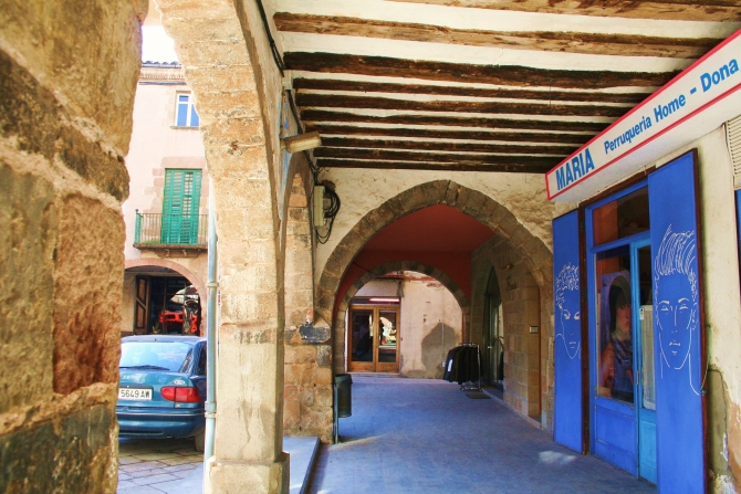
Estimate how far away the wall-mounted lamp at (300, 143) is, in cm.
402.0
